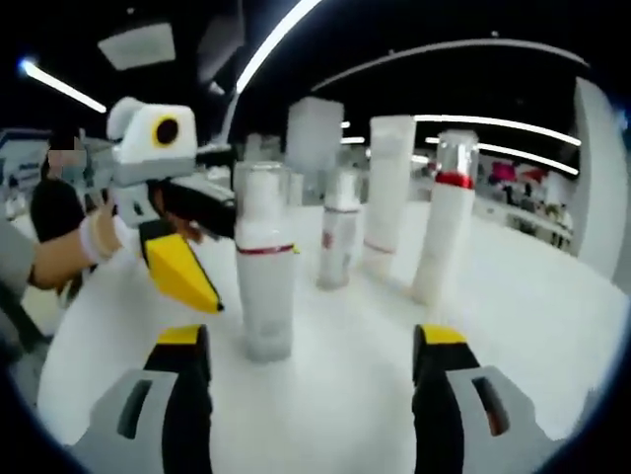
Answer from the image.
I want to know how far the small bottle at pixel (338, 232) is from the camera. Answer: About 19.0 centimeters
Now determine: the tall white tube at pixel (388, 188) or the red-collared bottle at pixel (444, 222), which is farther from the camera? Answer: The tall white tube
Please determine how far apart the small bottle at pixel (338, 232) and the point at (398, 189) are. Answer: About 8.1 centimeters
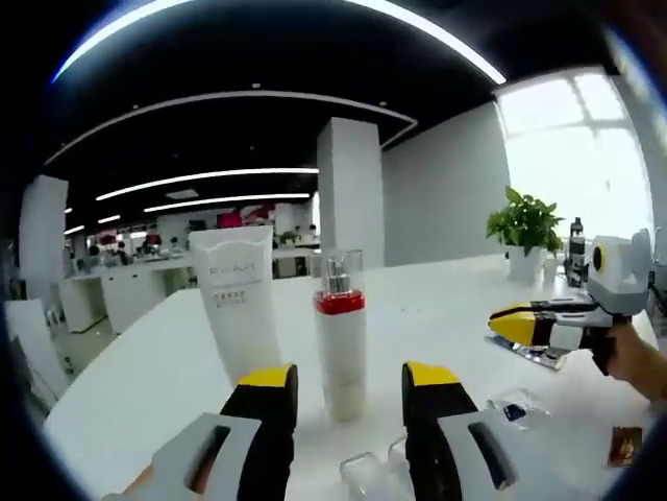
I want to know how far the point at (516, 359) is from the camera. Answer: About 22.8 centimeters
Now determine: the point at (288, 376) or the point at (221, 320), which is farther from the camera? Answer: The point at (221, 320)
Please determine how far apart the point at (424, 289) and the point at (427, 278) are. Answer: About 18.5 centimeters
